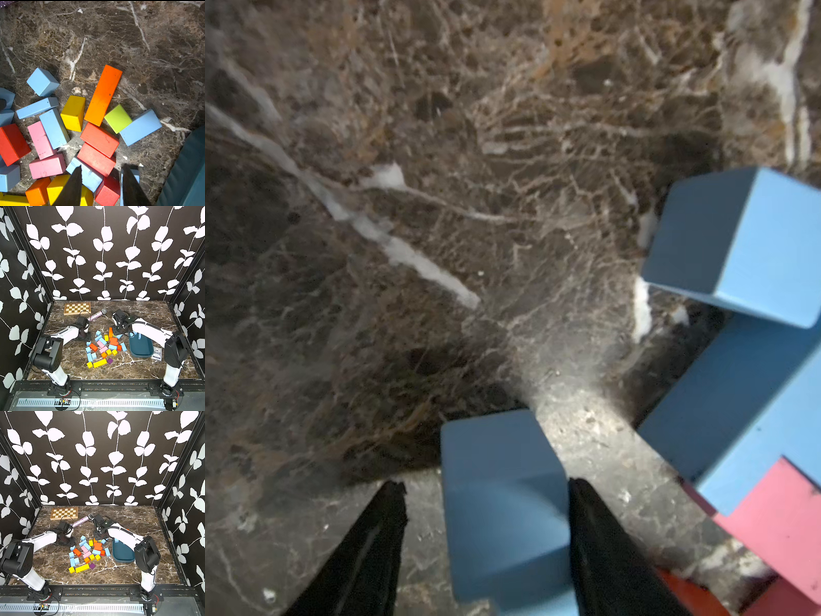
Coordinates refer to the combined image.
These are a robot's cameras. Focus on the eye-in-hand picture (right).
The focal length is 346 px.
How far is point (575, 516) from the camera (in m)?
0.08
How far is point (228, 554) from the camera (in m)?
0.10
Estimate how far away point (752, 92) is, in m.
0.10
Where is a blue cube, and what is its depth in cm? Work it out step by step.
Pixel: (501, 512)
Endpoints: (445, 522), (568, 511)
Apparent size = √((568 − 445)² + (522 − 511)²) = 123 px
Actual size ≈ 2.8 cm
Distance = focal length × actual size / apparent size = 346 × 2.8 / 123 = 7.9 cm
